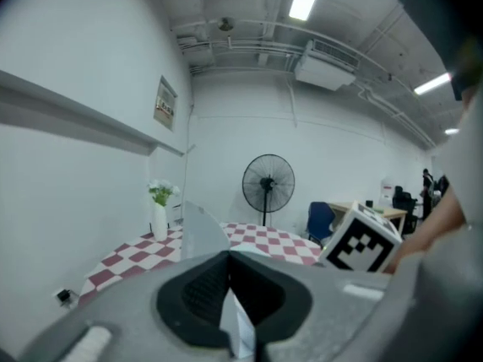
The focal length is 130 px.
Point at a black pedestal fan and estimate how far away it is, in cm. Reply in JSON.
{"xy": [268, 177], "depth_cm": 159.9}
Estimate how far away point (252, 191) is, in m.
1.65
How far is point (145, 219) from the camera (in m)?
1.23
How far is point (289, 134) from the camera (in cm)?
181.3
